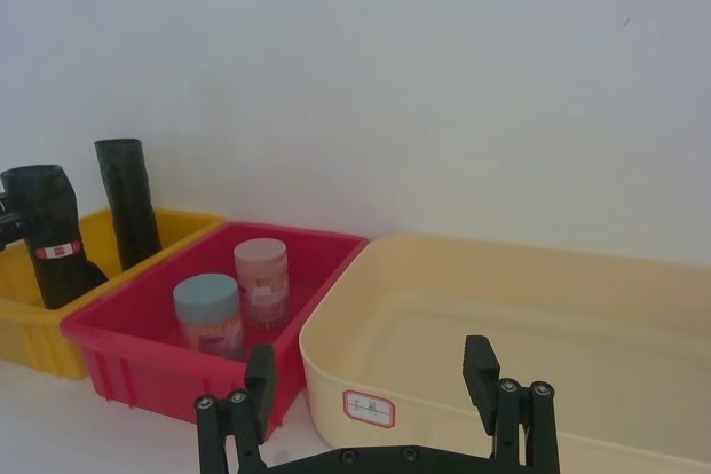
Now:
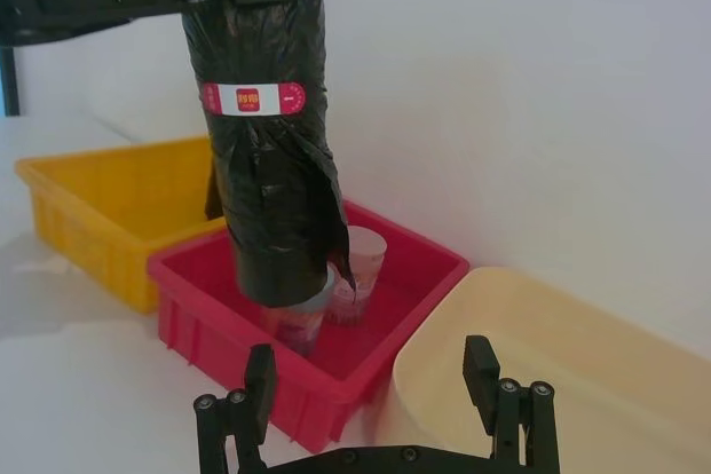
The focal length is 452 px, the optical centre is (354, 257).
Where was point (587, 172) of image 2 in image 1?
[431, 129]
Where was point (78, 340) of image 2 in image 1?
[19, 422]
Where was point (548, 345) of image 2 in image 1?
[458, 286]
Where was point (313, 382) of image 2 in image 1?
[231, 372]
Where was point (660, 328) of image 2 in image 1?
[537, 238]
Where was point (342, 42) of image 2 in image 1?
[195, 87]
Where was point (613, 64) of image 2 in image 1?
[414, 36]
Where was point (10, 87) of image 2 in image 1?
out of view
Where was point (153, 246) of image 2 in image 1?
[66, 312]
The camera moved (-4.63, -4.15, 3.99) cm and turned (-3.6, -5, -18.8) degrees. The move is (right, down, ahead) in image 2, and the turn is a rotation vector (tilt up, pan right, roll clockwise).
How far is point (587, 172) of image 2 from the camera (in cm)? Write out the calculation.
Match in image 1: (431, 129)
Lens distortion: small
Without the rotation = (431, 129) rotated by (3.6, 5, 18.8) degrees = (517, 135)
Parallax in x = 517 − 587 = -70 px
Pixels from centre = 517 − 354 = 163 px
Depth = (focal length × move right − pixels from centre × move ahead) ÷ parallax = (452 × (-4.63) − 163 × 3.99) ÷ (-70) = (-2092.76 − 650.37) ÷ (-70) = -2743.13 ÷ (-70) = 39.2 cm
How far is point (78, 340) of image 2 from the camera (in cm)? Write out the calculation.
Match in image 1: (19, 422)
Lens distortion: small
Without the rotation = (19, 422) rotated by (3.6, 5, 18.8) degrees = (52, 281)
Parallax in y = 281 − 340 = -59 px
Pixels from centre = 281 − 257 = 24 px
Depth = (focal length × move down − pixels from centre × move ahead) ÷ parallax = (452 × (-4.15) − 24 × 3.99) ÷ (-59) = (-1875.8 − 95.76) ÷ (-59) = -1971.56 ÷ (-59) = 33.4 cm
